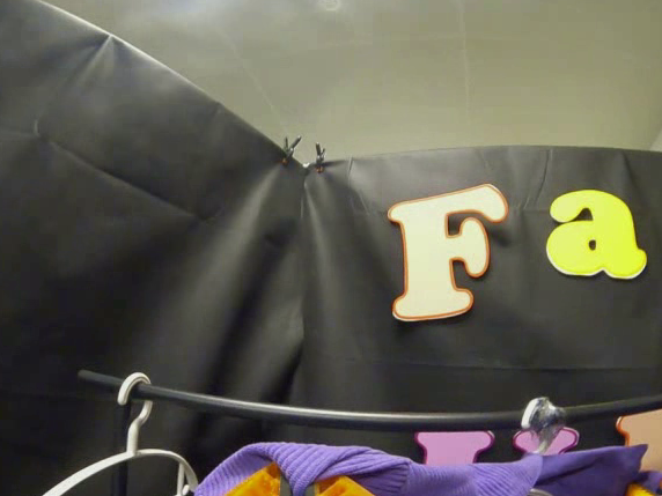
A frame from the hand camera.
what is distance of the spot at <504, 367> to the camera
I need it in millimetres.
~586 mm
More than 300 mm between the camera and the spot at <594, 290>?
yes
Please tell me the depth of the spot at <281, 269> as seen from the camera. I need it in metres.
~0.799 m
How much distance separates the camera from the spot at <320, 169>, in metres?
~1.022 m
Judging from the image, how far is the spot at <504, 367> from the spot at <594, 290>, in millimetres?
~248 mm
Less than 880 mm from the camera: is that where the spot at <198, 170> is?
yes
